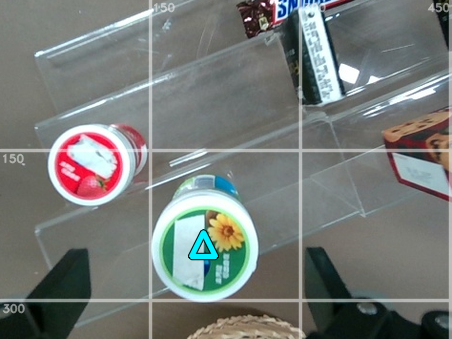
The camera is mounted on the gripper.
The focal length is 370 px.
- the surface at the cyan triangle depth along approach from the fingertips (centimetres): 2.7
